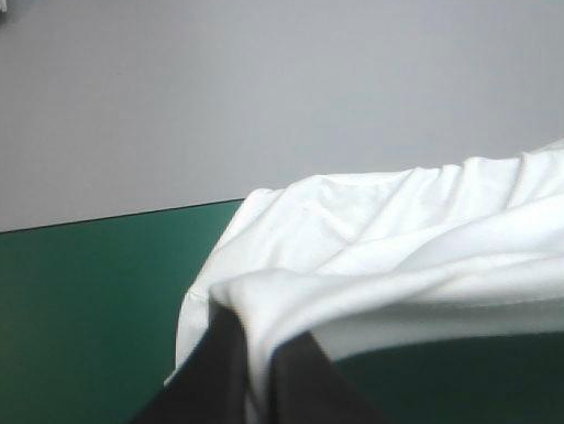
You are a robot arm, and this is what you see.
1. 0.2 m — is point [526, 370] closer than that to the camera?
no
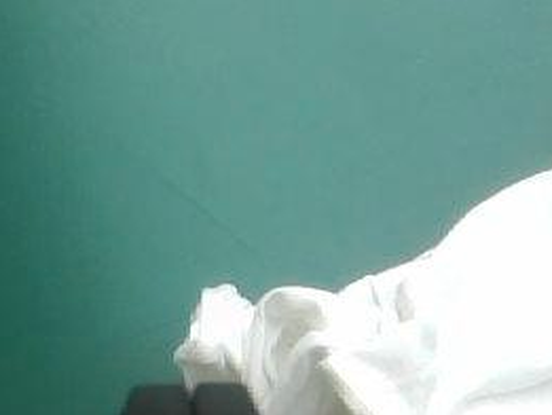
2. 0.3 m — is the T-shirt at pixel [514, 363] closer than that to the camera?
no
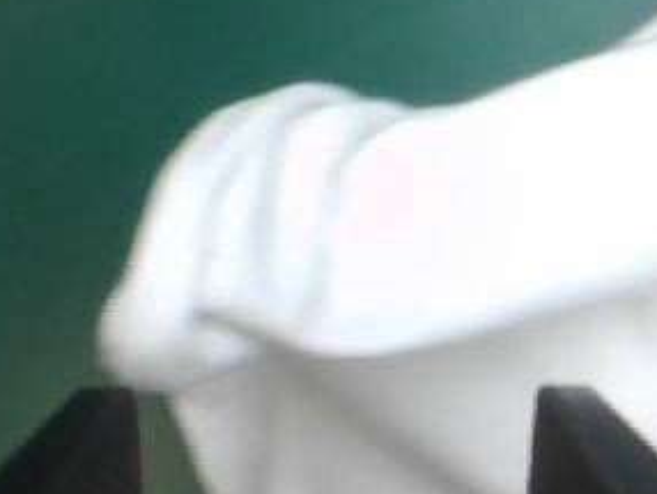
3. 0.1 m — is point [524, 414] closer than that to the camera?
no
